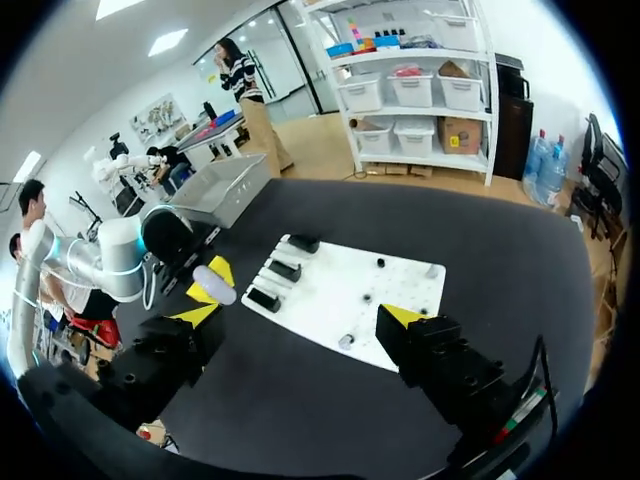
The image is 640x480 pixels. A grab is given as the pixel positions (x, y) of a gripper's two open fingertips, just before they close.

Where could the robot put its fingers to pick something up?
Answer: [[282, 285], [294, 264]]

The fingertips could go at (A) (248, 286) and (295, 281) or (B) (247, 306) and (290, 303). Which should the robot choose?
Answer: B

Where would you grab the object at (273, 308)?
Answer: [[261, 314], [273, 292]]

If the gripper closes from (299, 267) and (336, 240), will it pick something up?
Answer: No

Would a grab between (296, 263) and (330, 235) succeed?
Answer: Yes

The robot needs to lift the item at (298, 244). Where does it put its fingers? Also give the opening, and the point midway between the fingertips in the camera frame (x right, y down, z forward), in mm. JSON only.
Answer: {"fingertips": [[298, 260], [314, 234]], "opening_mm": 58, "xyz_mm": [-1, 24, 366]}

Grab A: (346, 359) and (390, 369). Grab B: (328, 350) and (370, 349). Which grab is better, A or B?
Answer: B

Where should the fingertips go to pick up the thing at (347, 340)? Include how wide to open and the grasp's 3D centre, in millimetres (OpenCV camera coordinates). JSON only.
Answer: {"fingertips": [[336, 345], [362, 346]], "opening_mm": 34, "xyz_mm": [51, 141, 234]}

